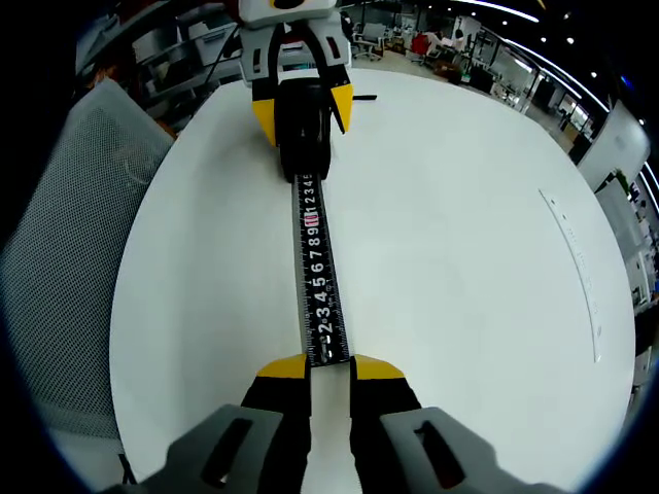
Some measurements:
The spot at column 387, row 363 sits 91 millimetres from the camera.
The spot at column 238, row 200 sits 182 millimetres from the camera.
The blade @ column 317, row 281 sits 139 millimetres from the camera.
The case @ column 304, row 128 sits 150 millimetres from the camera.
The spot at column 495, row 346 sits 125 millimetres from the camera.
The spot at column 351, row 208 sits 178 millimetres from the camera.
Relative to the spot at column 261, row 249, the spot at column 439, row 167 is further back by 54 millimetres.
